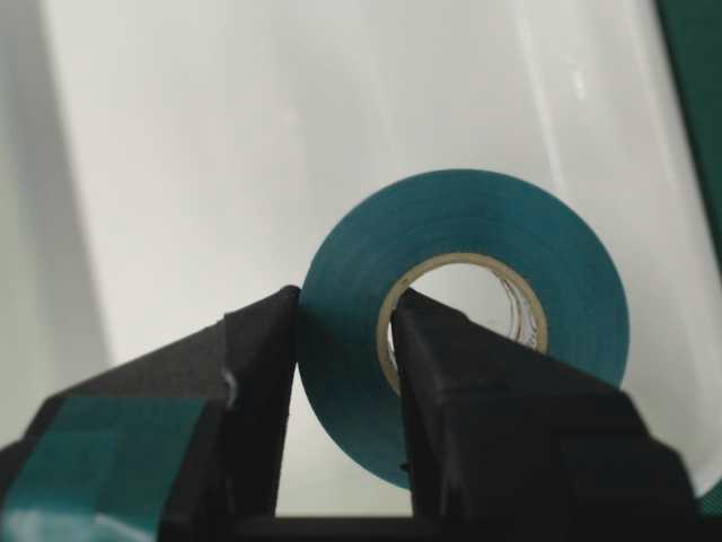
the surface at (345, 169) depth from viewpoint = 25 cm
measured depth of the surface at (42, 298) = 22 cm
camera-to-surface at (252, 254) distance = 24 cm
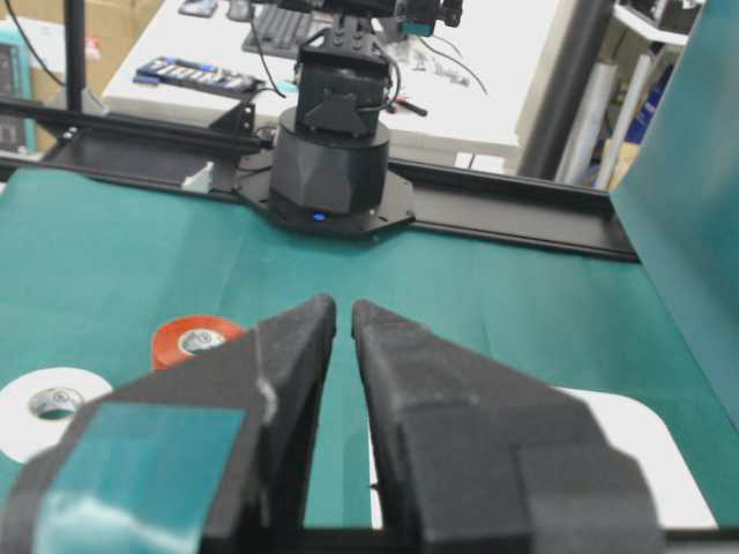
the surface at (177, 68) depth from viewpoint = 118 cm
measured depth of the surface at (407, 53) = 153 cm
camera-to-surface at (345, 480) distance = 50 cm
